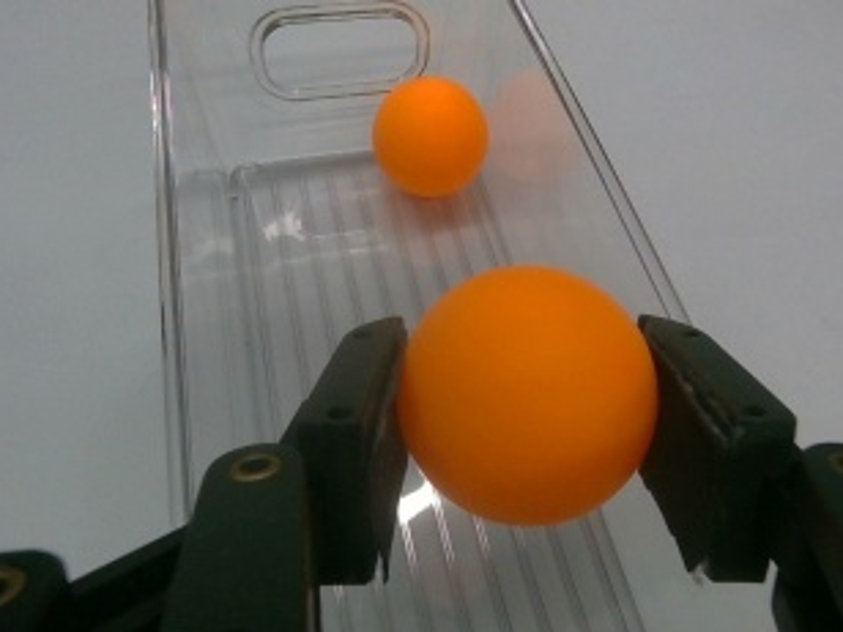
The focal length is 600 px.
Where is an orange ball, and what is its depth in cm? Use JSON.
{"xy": [529, 370], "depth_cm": 7.7}
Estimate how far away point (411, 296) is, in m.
0.203
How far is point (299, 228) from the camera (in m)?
0.210
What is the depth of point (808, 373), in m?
0.205
